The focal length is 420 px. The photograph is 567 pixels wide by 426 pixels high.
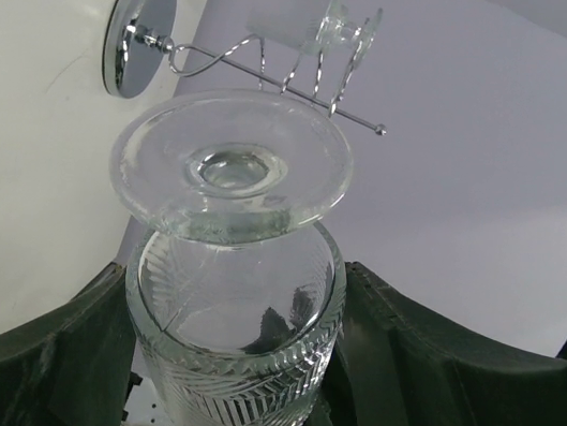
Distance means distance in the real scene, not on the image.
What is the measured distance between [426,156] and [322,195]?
31.08 inches

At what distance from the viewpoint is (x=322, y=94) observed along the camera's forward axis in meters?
0.806

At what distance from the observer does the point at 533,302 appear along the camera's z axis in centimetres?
92.7

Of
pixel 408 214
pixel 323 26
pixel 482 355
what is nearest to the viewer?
pixel 482 355

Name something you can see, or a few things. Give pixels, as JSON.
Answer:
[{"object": "wine glass", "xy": [232, 323]}]

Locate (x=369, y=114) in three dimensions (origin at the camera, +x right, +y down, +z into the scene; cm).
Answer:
(16.4, -19.0, 81.6)

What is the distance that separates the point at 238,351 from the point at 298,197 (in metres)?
0.049

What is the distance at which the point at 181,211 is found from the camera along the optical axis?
9.8 centimetres

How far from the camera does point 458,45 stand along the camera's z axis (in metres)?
0.794

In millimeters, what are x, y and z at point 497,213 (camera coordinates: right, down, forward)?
(438, 0, 874)

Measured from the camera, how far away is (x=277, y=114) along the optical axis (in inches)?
4.90

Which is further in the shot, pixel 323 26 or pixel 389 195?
pixel 389 195

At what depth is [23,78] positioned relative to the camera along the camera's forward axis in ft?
0.961

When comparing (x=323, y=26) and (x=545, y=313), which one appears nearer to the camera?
(x=323, y=26)

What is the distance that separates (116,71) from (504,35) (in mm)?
713

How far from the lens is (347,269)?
14.1cm

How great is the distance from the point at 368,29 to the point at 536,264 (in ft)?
2.442

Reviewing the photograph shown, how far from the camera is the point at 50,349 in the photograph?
80 mm
